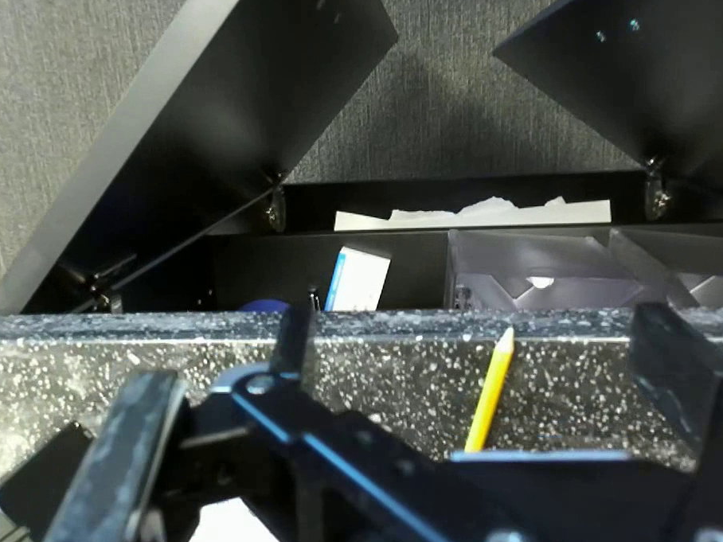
- Estimate depth: the point at 345,323. Give it in centimetres. Digits only.
= 27.9
- What's the camera's distance to the point at 243,247? Give it in centimetres. Digits only.
= 67.0
- How far does the camera sit from the point at 648,278? Give it in centimetres. Digits only.
= 47.7
- Given the point at 197,360 and the point at 301,428, return the one farther from the camera.
= point at 197,360
- Distance between the point at 243,247 and the point at 301,428 please
Give it in centimetres. Digits only.
= 59.2
